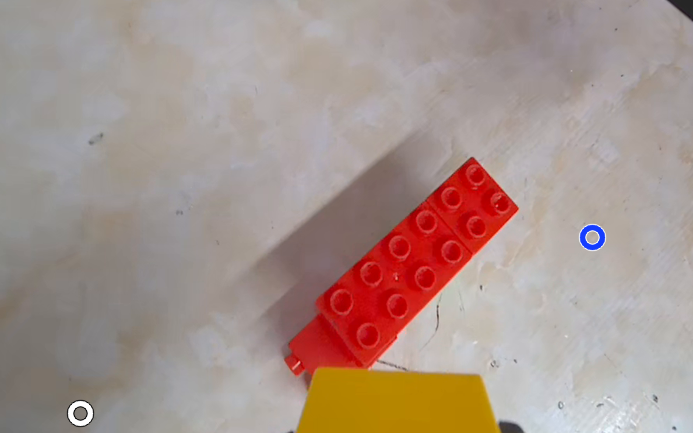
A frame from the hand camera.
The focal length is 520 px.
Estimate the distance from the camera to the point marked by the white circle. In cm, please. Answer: roughly 25.1 cm
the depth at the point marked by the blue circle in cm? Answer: roughly 29.8 cm
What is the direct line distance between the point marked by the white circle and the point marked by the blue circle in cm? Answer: roughly 27.5 cm
